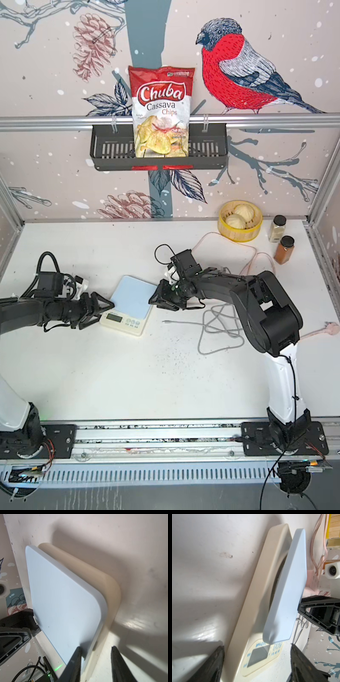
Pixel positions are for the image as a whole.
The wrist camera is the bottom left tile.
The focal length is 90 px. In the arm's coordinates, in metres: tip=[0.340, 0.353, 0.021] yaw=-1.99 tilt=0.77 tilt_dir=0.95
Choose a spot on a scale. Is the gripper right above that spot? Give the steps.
Scale: pixel (62, 595)
Spot straight below the gripper: (96, 650)
Error right in the image ≈ -0.029 m
Error up in the image ≈ 0.053 m
Image right, in the arm's axes = (cos(yaw), sin(yaw)) = (cos(-1.99), sin(-1.99)) = (-0.407, -0.913)
Image up, in the arm's axes = (-sin(yaw), cos(yaw)) = (0.913, -0.407)
Move = error right × image right + error up × image up = -0.029 × (-0.407, -0.913) + 0.053 × (0.913, -0.407) = (0.060, 0.005) m
New position = tip + move = (0.340, 0.353) + (0.060, 0.005) = (0.400, 0.358) m
Length of the move = √(0.060² + 0.005²) = 0.060 m
Lined up (within 0.02 m)? 0.060 ≥ 0.02, so no
